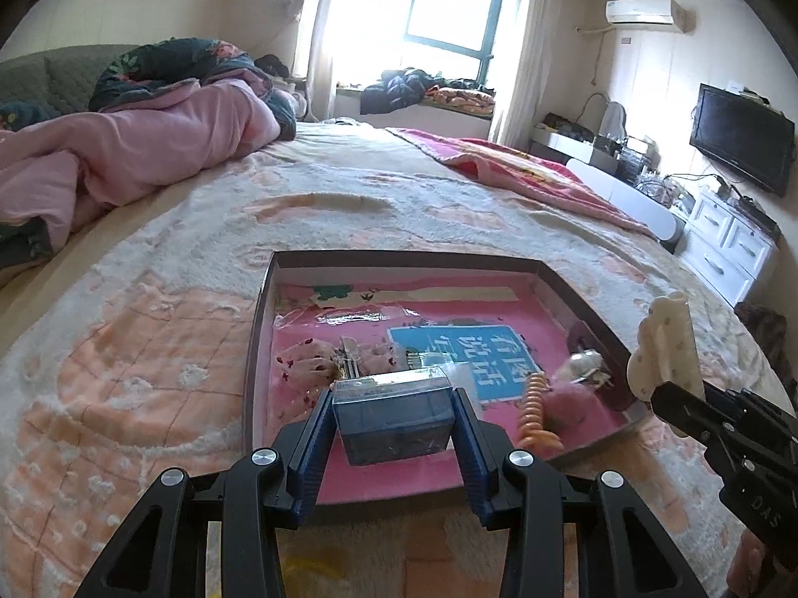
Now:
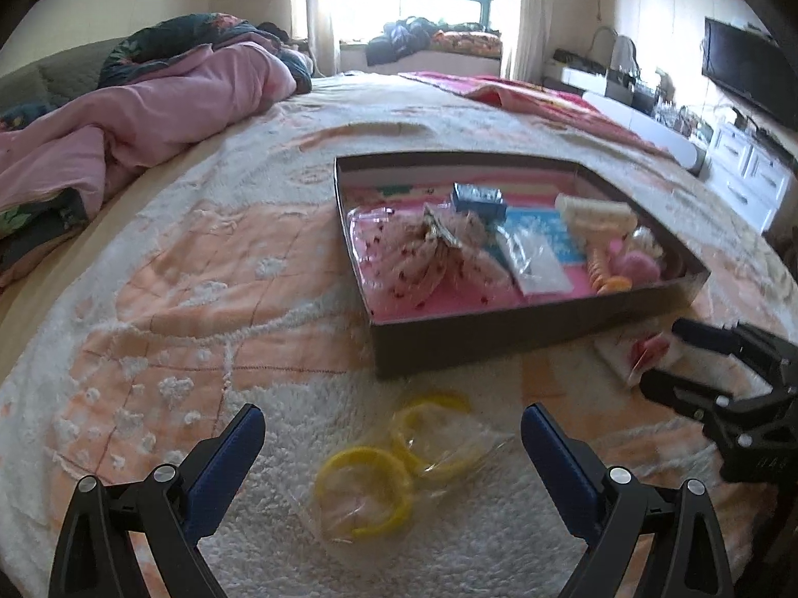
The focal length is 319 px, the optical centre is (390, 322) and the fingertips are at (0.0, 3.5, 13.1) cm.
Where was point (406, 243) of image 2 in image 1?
[310, 389]
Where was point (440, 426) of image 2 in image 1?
[308, 588]
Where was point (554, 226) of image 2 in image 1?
[496, 346]
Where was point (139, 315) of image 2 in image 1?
[75, 398]
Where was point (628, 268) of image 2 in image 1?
[561, 405]
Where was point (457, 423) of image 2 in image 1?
[326, 586]
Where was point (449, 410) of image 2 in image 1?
[319, 576]
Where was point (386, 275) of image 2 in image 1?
[289, 422]
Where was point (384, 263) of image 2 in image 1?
[289, 408]
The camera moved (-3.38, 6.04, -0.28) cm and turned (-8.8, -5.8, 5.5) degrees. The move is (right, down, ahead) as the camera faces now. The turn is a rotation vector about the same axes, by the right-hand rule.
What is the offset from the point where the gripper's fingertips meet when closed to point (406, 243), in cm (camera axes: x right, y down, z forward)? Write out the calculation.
In image 1: (310, 389)
Lens distortion: small
Without the rotation = (310, 389) rotated by (8.8, 5.8, -5.5) degrees = (349, 344)
Parallax in y = 344 - 243 = 101 px
Pixels from centre = 344 - 322 = 22 px
Depth = (focal length × move down - pixels from centre × move ahead) / parallax = (319 × 6.04 - 22 × (-0.28)) / 101 = (1926.76 - (-6.16)) / 101 = 1932.92 / 101 = 19.1 cm
Right of the camera = (x - centre x) × depth / focal length = (406 - 390) × 19.1 / 319 = 1.0 cm
Down from the camera = (y - centre y) × depth / focal length = (243 - 322) × 19.1 / 319 = -4.7 cm
Offset = (right, down, depth) - fingertips = (1.0, -4.7, 19.1) - (0.0, 3.5, 13.1) = (1.0, -8.2, 6.0) cm
If I closed now, would that point be between the fingertips? no
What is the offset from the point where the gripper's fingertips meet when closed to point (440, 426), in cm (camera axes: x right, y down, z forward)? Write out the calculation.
In image 1: (308, 588)
Lens distortion: too large to triangulate
Depth ≈ 12.3 cm
Right of the camera ≈ 2.0 cm
Down from the camera ≈ 4.2 cm
Offset = (right, down, depth) - fingertips = (2.0, 4.2, 12.3) - (0.0, 3.5, 13.1) = (2.0, 0.7, -0.8) cm
If I closed now, would that point be between the fingertips? maybe
